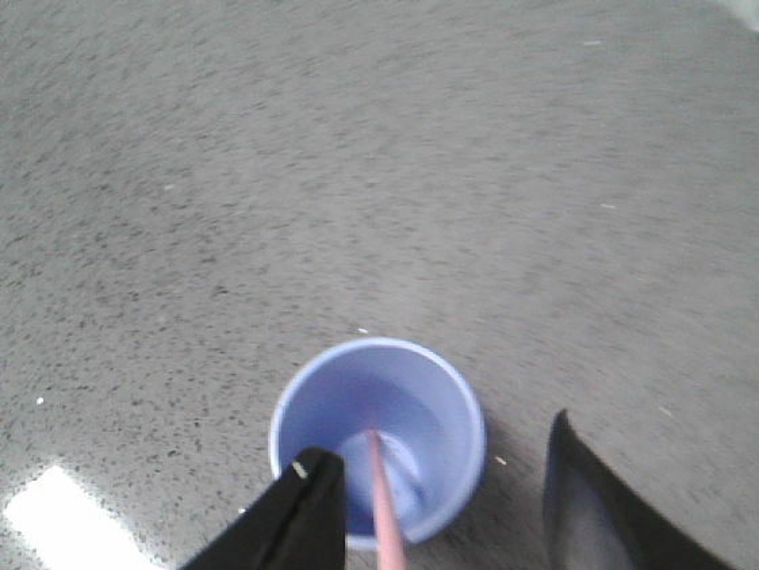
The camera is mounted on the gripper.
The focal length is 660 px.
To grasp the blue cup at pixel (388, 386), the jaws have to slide left.
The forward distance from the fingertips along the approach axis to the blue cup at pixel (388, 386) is 16 cm.
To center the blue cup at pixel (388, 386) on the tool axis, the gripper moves 2 cm left and 6 cm down.
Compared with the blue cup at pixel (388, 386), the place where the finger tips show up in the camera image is lower.
